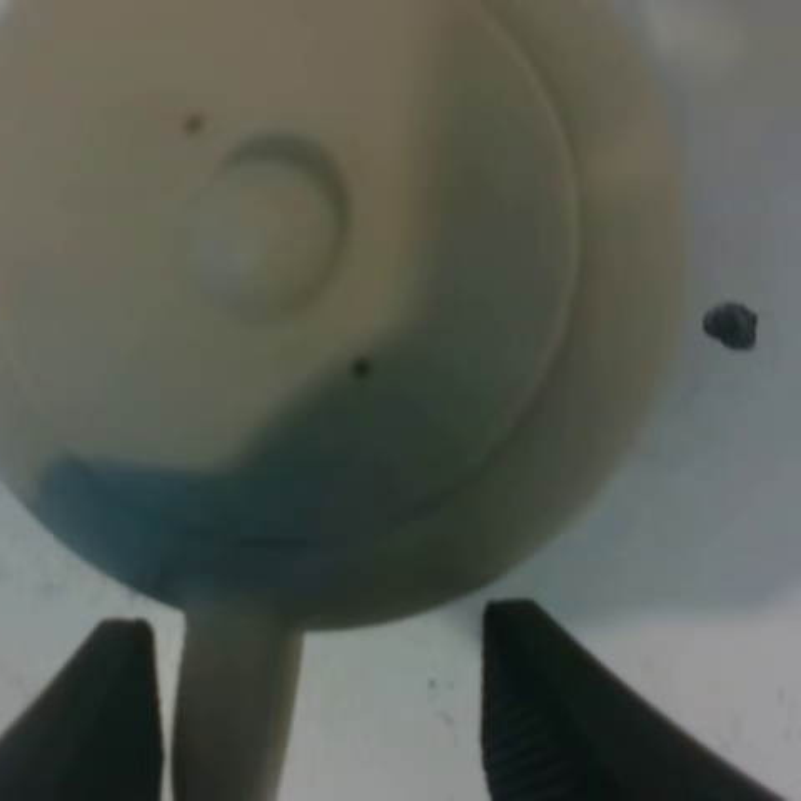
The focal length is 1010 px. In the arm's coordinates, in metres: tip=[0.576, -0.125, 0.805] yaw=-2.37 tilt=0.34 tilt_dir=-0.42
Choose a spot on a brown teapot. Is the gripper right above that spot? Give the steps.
Brown teapot: pixel (269, 286)
Going straight down, the gripper lands at: (314, 554)
Offset right in the picture ≈ -0.008 m
Offset up in the picture ≈ 0.045 m
Picture right, in the arm's axes = (cos(yaw), sin(yaw)) = (cos(-2.37), sin(-2.37)) = (-0.717, -0.697)
Picture up, in the arm's axes = (-sin(yaw), cos(yaw)) = (0.697, -0.717)
Move = offset right × picture right + offset up × picture up = -0.008 × (-0.717, -0.697) + 0.045 × (0.697, -0.717) = (0.037, -0.027) m
Target = tip + move = (0.576, -0.125) + (0.037, -0.027) = (0.613, -0.152) m
Distance to move = √(0.037² + (-0.027)²) = 0.046 m
Lined up (within 0.02 m)? 0.046 ≥ 0.02, so no
